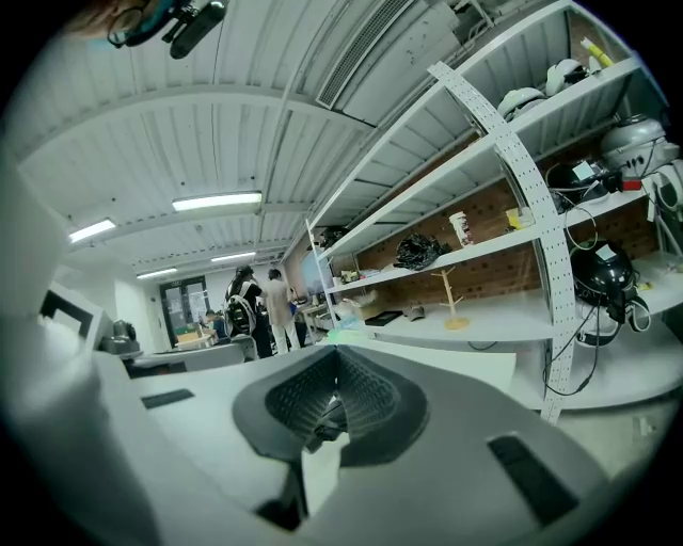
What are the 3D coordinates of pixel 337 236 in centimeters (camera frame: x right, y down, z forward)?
(-2.0, -32.6, 160.8)

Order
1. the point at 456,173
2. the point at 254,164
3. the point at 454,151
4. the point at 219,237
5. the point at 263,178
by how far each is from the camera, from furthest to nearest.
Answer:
the point at 219,237, the point at 263,178, the point at 254,164, the point at 454,151, the point at 456,173

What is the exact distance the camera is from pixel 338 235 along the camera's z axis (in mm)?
1600

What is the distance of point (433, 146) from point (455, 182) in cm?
46.8

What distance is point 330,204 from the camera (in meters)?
1.57

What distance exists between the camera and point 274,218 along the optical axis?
11.463 feet

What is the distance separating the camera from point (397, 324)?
1187 millimetres

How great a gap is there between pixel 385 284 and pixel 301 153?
6.990 feet

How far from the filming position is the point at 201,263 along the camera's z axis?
13.684 ft

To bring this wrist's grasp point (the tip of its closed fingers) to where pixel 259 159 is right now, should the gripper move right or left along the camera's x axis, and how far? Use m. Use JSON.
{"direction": "left", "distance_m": 1.066}

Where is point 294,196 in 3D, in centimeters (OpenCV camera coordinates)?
(-88.7, -139.5, 292.8)

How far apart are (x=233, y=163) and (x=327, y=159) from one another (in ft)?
4.44

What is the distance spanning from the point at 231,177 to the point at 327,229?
1.66 m

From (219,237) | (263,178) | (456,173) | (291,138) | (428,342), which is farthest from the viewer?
(219,237)

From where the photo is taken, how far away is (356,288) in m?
2.41

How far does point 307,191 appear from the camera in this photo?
9.513 feet

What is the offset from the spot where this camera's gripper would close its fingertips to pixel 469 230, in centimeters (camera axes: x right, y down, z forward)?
(69.8, -25.4, 61.2)

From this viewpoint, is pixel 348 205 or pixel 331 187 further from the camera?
pixel 331 187

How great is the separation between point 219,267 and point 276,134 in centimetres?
501.0

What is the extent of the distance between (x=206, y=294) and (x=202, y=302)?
29.8cm

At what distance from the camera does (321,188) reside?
291.4 centimetres

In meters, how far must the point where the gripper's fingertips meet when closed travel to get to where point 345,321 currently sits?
1.74

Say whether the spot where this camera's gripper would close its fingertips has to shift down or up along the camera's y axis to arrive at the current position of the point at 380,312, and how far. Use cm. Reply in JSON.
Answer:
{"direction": "down", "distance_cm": 41.2}

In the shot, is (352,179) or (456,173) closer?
(456,173)

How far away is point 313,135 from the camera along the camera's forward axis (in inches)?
67.47

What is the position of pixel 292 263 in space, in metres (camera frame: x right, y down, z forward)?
(-1.500, -0.146, 5.061)

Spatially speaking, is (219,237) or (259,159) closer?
(259,159)
